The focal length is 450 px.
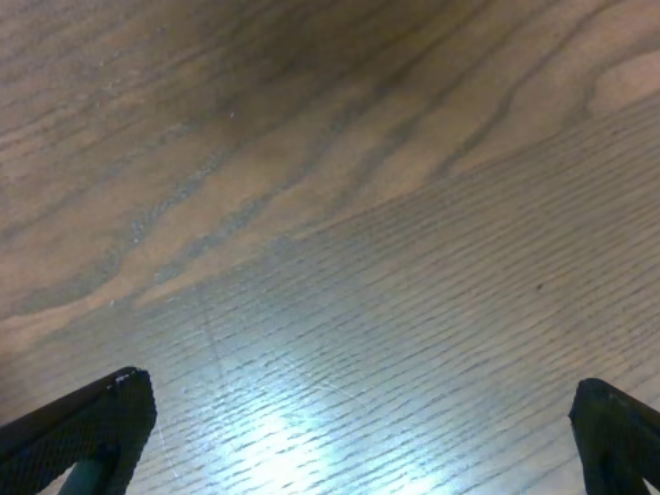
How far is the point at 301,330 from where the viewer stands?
0.205 meters

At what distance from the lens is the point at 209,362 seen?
0.208 metres

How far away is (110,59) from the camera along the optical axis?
0.636 feet

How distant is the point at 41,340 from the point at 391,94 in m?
0.191

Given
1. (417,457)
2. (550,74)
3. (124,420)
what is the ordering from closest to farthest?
(124,420)
(550,74)
(417,457)

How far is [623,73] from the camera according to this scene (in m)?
0.189

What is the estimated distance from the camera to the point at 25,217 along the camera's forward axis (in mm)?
202

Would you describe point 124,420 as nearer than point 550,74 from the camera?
Yes

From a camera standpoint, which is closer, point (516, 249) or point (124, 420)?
point (124, 420)

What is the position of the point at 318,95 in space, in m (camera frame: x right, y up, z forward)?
(-0.005, 0.066, 0.193)

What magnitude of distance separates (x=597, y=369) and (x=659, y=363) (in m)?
0.031

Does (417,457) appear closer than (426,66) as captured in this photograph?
No

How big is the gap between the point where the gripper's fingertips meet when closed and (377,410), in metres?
0.123

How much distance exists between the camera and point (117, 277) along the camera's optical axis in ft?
0.670

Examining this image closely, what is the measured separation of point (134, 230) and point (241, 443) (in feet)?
0.359

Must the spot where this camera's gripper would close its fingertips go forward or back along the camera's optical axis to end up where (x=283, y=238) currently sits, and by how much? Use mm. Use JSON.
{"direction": "forward", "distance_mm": 106}

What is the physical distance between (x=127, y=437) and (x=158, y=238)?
0.125 meters

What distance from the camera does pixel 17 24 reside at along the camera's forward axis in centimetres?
19.3

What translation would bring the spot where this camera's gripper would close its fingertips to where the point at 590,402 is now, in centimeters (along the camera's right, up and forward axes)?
(4.7, 0.3, -0.8)

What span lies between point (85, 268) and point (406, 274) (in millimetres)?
143

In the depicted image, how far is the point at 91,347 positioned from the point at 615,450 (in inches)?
8.12

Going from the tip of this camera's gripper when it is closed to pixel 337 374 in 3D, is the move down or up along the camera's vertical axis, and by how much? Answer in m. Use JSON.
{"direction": "down", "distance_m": 0.025}

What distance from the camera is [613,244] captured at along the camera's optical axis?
19.8 cm

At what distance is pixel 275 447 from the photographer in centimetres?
21.2

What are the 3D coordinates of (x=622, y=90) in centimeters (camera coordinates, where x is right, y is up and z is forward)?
(13.1, 7.1, 19.0)

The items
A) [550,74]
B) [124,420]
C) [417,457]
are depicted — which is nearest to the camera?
[124,420]

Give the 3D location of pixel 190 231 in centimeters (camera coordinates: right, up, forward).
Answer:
(-6.1, 0.7, 20.1)
